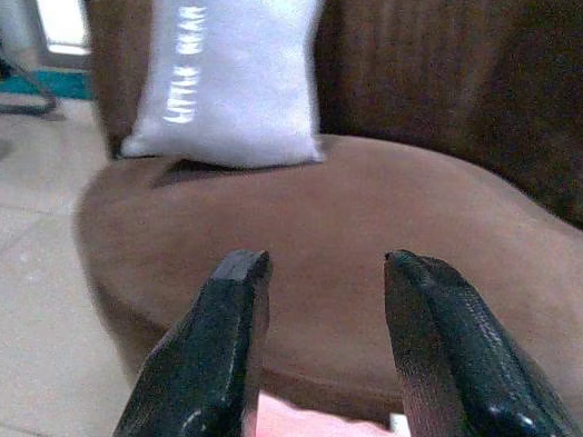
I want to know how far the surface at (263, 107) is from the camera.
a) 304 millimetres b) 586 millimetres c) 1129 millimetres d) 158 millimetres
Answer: b) 586 millimetres
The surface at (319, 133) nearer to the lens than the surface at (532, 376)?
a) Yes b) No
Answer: b) No
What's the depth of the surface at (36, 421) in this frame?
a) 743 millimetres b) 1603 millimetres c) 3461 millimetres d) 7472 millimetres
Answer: a) 743 millimetres
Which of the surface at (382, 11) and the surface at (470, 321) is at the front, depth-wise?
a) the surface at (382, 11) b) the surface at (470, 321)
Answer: b) the surface at (470, 321)
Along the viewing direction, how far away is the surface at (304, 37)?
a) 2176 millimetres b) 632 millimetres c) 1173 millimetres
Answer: b) 632 millimetres
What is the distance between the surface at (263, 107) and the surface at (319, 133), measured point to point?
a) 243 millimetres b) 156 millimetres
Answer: a) 243 millimetres
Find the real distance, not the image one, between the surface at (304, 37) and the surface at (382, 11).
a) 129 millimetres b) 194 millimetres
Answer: b) 194 millimetres
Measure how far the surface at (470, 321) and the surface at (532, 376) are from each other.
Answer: 11 millimetres
